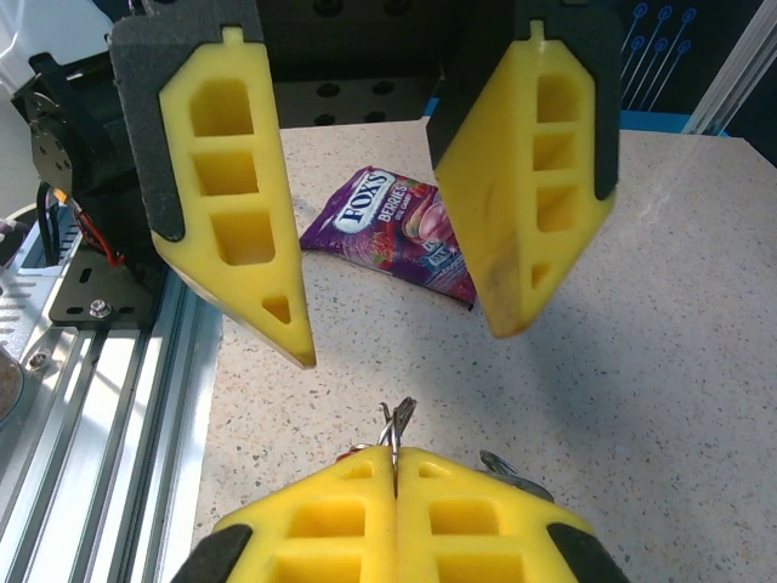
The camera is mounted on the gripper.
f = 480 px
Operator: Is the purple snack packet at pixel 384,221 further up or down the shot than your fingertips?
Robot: up
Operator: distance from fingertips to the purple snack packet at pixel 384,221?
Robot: 34.1 centimeters
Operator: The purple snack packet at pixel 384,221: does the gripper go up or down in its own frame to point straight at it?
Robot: down
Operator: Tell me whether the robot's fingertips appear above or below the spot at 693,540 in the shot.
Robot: above
